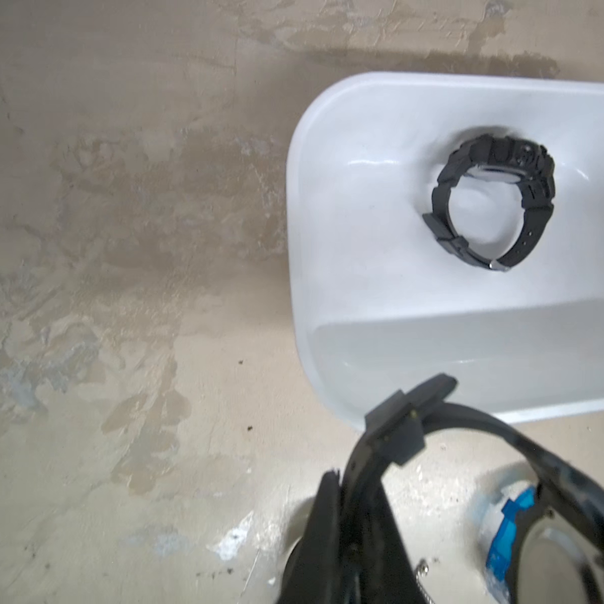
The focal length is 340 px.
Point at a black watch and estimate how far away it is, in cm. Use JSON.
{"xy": [489, 158], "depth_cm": 19.6}
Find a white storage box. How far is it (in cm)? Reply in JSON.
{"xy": [590, 330], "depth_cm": 24.9}
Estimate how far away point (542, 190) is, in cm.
21.0
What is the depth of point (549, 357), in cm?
24.2
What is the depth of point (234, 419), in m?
0.206
